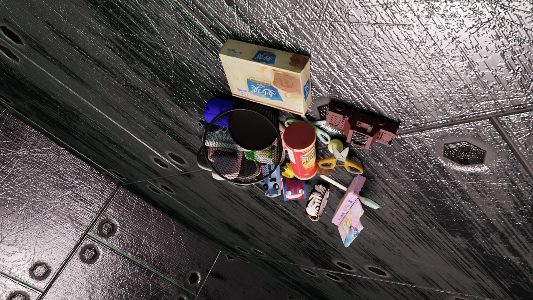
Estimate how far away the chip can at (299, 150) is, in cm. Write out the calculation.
Opposite edges: (294, 122), (312, 177)
Physical size across the line of sight ≈ 16.5 cm
Apparent size = √((312 - 294)² + (177 - 122)²) = 58 px
Focal length ≈ 380 px
Distance = focal length × physical size / apparent size = 380 × 16.5 / 58 = 108.1 cm
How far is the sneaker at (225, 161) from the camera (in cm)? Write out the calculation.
Opposite edges: (196, 158), (260, 170)
Physical size across the line of sight ≈ 23.4 cm
Apparent size = √((260 - 196)² + (170 - 158)²) = 65 px
Distance = focal length × physical size / apparent size = 380 × 23.4 / 65 = 136.8 cm
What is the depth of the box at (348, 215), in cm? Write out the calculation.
Opposite edges: (365, 178), (339, 234)
Physical size across the line of sight ≈ 19.2 cm
Apparent size = √((365 - 339)² + (234 - 178)²) = 62 px
Distance = focal length × physical size / apparent size = 380 × 19.2 / 62 = 117.7 cm
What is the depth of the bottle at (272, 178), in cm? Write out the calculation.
Opposite edges: (279, 165), (279, 192)
Physical size across the line of sight ≈ 9.8 cm
Apparent size = 192 - 165 = 27 px
Distance = focal length × physical size / apparent size = 380 × 9.8 / 27 = 137.9 cm
